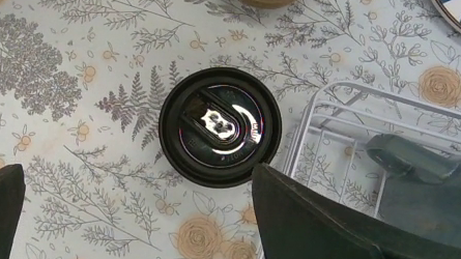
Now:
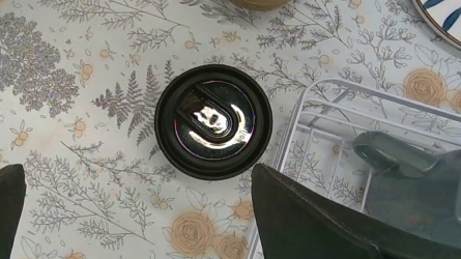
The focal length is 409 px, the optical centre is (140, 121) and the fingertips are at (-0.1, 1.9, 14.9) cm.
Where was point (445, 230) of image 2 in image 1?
out of view
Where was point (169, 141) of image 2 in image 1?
[174, 147]
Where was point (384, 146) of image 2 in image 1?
[399, 150]
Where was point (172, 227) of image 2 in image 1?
[179, 233]
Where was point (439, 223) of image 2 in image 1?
[460, 232]
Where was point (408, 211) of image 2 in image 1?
[426, 219]
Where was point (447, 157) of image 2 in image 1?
out of view
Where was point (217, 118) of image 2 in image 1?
[223, 124]
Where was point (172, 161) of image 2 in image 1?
[177, 167]
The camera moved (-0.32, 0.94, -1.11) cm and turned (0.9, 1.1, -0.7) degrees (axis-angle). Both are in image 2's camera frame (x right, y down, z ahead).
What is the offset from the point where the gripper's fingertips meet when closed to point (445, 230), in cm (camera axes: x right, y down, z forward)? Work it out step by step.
Match in image 1: out of view, so can't triangulate
Depth ≈ 26.4 cm
Right of the camera ≈ 20.1 cm
Down from the camera ≈ 7.1 cm
Offset = (right, down, depth) − fingertips = (20.1, 7.1, 26.4) − (-0.1, 1.9, 14.9) = (20.2, 5.2, 11.5) cm
Between the fingers? no
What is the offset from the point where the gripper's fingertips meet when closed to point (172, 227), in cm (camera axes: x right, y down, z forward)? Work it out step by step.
Match in image 1: (179, 233)
Lens distortion: small
Corrected for the turn = (179, 233) rotated by (-0.9, -1.1, 0.7) degrees = (170, 240)
Parallax in y = 240 − 227 = 13 px
Pixels from centre = 240 − 121 = 119 px
Depth = (focal length × move down − pixels from centre × move ahead) ÷ parallax = (409 × 0.94 − 119 × (-1.11)) ÷ 13 = (384.46 − (-132.09)) ÷ 13 = 516.55 ÷ 13 = 39.7 cm
Right of the camera = (x − centre x) × depth ÷ focal length = (172 − 140) × 39.7 ÷ 409 = 3.1 cm
Down from the camera = (y − centre y) × depth ÷ focal length = (227 − 121) × 39.7 ÷ 409 = 10.3 cm
Offset = (right, down, depth) − fingertips = (3.1, 10.3, 39.7) − (-0.1, 1.9, 14.9) = (3.2, 8.4, 24.8) cm
Between the fingers? no
